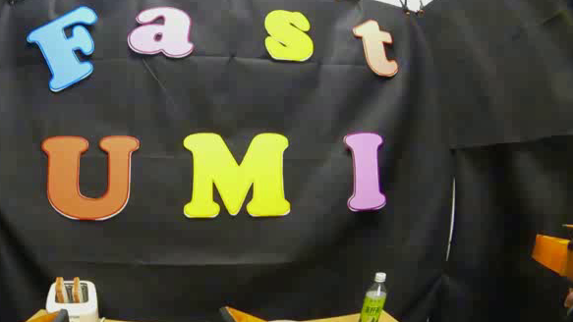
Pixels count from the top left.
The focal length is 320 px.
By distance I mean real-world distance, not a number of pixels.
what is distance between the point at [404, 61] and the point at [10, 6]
About 1.594 m.

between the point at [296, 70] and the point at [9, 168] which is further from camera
The point at [296, 70].

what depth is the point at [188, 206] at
About 0.921 m.

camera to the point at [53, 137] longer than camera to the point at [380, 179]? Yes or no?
No.

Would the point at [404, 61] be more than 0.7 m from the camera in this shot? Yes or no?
Yes.

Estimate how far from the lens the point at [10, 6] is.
About 0.704 m.

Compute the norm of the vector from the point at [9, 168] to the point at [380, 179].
About 1.266 m.

